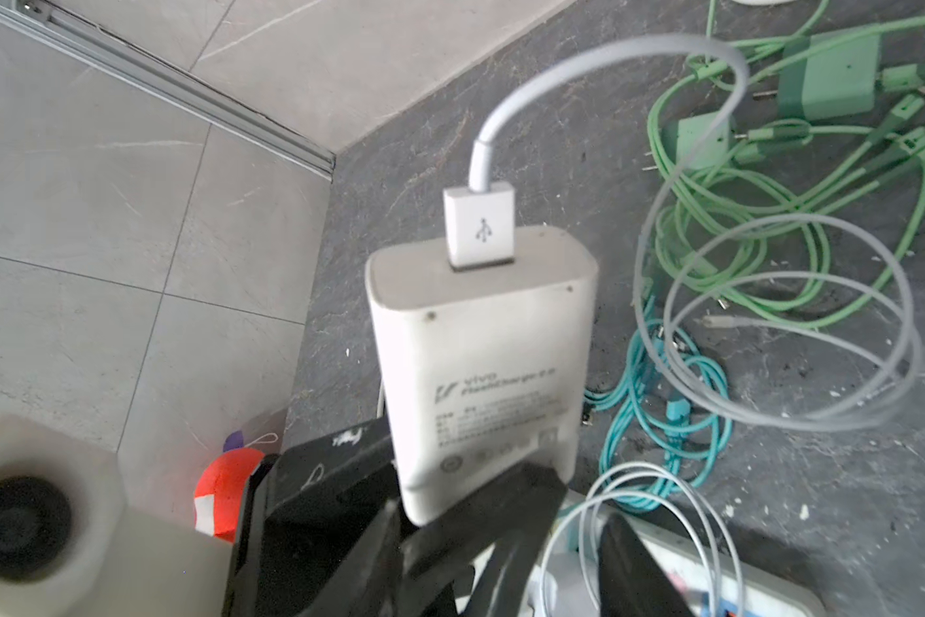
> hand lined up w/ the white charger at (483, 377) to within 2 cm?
No.
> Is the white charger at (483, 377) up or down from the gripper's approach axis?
Up.
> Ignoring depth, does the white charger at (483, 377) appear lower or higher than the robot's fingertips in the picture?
Higher.
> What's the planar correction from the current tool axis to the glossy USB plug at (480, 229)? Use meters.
0.003 m left, 0.057 m up.
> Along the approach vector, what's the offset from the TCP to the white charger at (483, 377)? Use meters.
0.008 m.
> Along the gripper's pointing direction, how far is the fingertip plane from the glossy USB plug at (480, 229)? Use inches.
0.8 in.
